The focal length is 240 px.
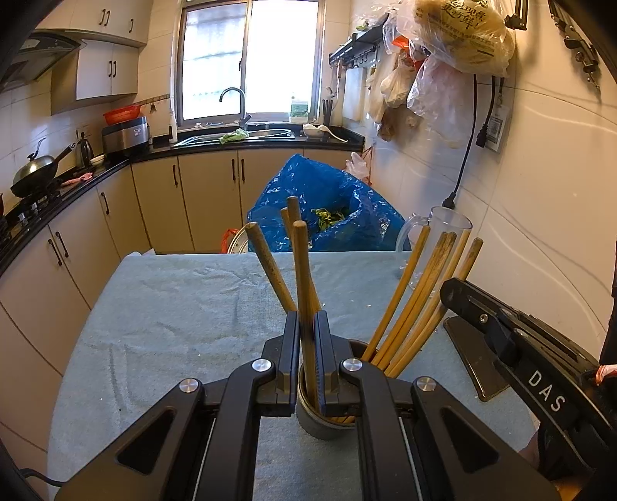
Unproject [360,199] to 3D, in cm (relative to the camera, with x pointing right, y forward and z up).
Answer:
(14.1, 59.7, 15.1)

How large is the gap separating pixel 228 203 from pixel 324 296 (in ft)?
3.89

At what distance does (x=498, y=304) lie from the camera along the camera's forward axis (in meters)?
0.10

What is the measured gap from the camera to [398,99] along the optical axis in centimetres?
65.1

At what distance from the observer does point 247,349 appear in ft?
0.97

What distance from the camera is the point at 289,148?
122.8cm

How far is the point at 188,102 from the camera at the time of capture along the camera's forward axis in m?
1.49

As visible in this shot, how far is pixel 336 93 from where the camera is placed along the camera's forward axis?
1.39m

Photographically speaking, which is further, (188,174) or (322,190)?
(188,174)

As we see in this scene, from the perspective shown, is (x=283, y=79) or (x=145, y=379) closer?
(x=145, y=379)

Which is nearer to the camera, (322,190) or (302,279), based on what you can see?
(302,279)

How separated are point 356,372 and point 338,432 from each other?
0.574ft

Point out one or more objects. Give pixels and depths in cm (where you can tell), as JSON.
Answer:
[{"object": "table", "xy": [185, 308], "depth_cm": 33.7}, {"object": "yellow bag", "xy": [462, 34]}, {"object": "holder", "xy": [319, 420]}]

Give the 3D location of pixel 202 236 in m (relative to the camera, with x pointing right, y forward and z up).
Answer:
(-0.708, 1.499, 0.142)

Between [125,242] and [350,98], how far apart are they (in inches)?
67.50

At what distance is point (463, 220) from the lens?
0.34 m

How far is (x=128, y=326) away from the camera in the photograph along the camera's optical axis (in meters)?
0.29

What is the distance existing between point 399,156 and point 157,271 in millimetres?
926
